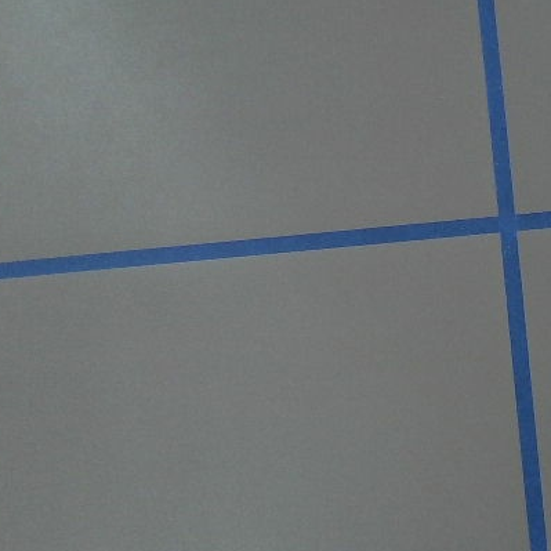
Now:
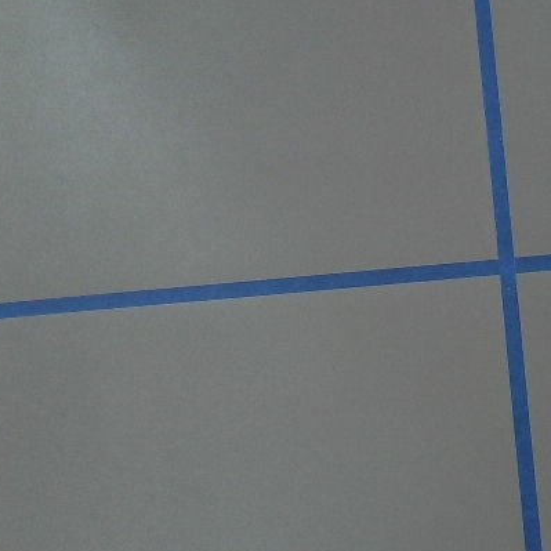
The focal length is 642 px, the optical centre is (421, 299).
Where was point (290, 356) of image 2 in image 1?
[280, 320]
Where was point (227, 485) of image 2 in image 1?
[214, 454]
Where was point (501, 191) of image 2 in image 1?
[502, 144]
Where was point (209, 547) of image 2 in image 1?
[196, 519]
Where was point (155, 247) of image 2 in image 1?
[135, 206]
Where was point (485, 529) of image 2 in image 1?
[485, 498]
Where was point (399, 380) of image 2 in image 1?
[394, 344]
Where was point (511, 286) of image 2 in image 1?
[512, 244]
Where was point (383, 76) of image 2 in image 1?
[375, 22]
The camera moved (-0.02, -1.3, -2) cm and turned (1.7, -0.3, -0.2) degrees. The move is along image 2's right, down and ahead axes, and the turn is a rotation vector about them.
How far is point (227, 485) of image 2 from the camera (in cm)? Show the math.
In image 1: (214, 454)
Lens distortion: small
Without the rotation = (214, 454) rotated by (-1.7, 0.3, 0.2) degrees = (216, 473)
Shift in y = 473 - 485 = -12 px
Pixels from centre = 473 - 299 = 174 px
Depth = (focal length × move down - pixels from centre × move ahead) / shift = (642 × (-1.3) - 174 × (-2)) / (-12) = (-834.6 - (-348)) / (-12) = -486.6 / (-12) = 40.6 cm
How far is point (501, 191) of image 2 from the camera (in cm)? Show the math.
In image 1: (502, 144)
Lens distortion: small
Without the rotation = (502, 144) rotated by (-1.7, 0.3, 0.2) degrees = (505, 164)
Shift in y = 164 - 191 = -27 px
Pixels from centre = 164 - 299 = -135 px
Depth = (focal length × move down - pixels from centre × move ahead) / shift = (642 × (-1.3) - (-135) × (-2)) / (-27) = (-834.6 - 270) / (-27) = -1104.6 / (-27) = 40.9 cm
